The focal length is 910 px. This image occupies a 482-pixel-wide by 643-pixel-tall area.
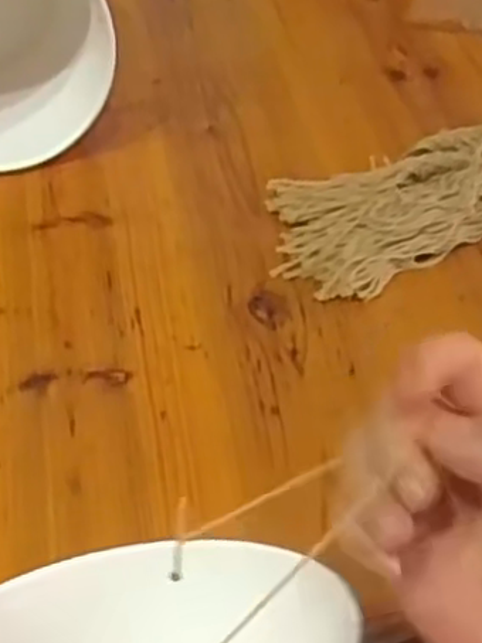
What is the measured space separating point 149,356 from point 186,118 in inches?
10.46

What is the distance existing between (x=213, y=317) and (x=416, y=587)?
291mm

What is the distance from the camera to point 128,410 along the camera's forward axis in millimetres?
515

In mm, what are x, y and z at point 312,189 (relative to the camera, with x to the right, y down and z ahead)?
(51, -91, 649)

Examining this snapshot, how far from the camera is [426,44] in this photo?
2.715ft

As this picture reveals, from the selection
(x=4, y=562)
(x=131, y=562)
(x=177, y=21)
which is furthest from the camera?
(x=177, y=21)

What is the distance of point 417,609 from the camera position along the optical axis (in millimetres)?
306

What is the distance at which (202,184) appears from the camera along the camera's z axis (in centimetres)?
68.0

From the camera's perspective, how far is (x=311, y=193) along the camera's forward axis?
25.42 inches

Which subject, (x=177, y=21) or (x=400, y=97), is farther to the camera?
(x=177, y=21)

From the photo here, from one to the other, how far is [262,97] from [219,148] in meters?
0.083

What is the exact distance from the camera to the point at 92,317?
57.0 cm

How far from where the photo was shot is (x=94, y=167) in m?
0.686

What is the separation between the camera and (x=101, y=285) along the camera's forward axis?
0.593 metres

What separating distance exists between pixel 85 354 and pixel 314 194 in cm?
20.4

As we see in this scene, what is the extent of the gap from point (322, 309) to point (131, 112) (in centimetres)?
25.7

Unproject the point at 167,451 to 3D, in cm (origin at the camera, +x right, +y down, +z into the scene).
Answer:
(-4.0, 7.1, 49.4)

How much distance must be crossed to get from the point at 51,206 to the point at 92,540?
10.88 inches

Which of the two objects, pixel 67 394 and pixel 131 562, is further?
pixel 67 394

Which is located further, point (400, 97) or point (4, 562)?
point (400, 97)

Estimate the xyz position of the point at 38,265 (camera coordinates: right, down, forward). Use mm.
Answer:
(-129, -34, 605)

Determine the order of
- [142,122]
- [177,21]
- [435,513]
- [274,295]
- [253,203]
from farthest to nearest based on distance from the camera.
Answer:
[177,21]
[142,122]
[253,203]
[274,295]
[435,513]

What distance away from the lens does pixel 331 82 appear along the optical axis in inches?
30.80
